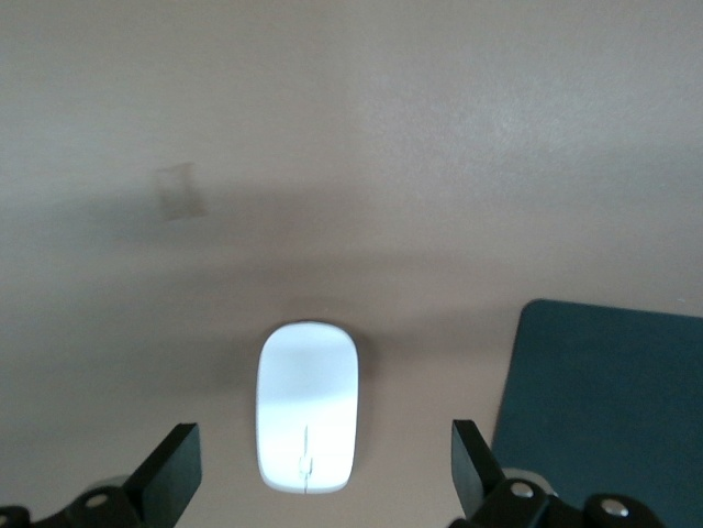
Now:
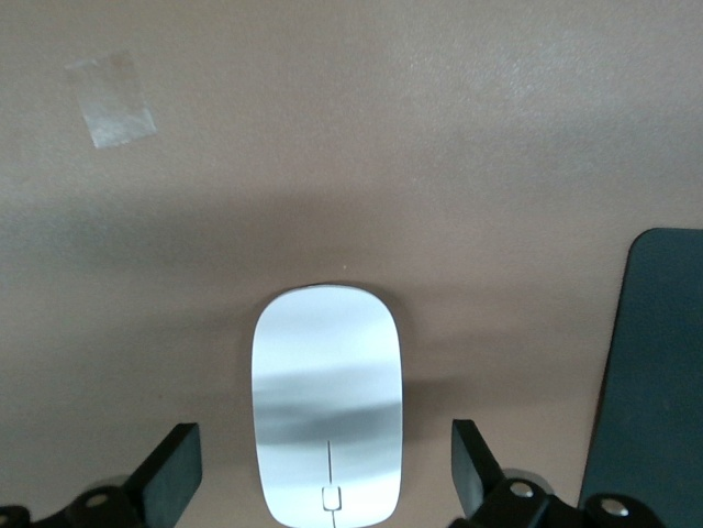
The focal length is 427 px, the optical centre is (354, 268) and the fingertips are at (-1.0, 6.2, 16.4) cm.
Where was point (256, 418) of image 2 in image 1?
[257, 409]
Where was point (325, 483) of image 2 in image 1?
[302, 454]
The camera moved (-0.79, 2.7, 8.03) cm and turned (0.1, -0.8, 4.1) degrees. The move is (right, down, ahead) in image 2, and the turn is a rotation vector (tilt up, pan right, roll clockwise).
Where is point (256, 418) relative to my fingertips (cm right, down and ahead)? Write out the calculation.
Match in image 1: (257, 409)
Lens distortion: small
With the camera's turn undone = (257, 409) rotated by (-0.1, 0.8, -4.1) degrees = (274, 416)
Shift in x = 274 − 256 = 18 px
Pixels from centre = 274 − 354 = -80 px
Depth = (focal length × move right − pixels from centre × move ahead) / shift = (427 × (-0.79) − (-80) × 8.03) / 18 = (-337.33 − (-642.4)) / 18 = 305.07 / 18 = 16.9 cm
Right of the camera = (x − centre x) × depth / focal length = (256 − 354) × 16.9 / 427 = -3.9 cm
Down from the camera = (y − centre y) × depth / focal length = (418 − 268) × 16.9 / 427 = 5.9 cm
From the fingertips = (right, down, depth) − fingertips = (-3.9, 5.9, 16.9) − (-1.0, 6.2, 16.4) = (-2.9, -0.3, 0.5) cm
Would the fingertips close on that exact spot? maybe
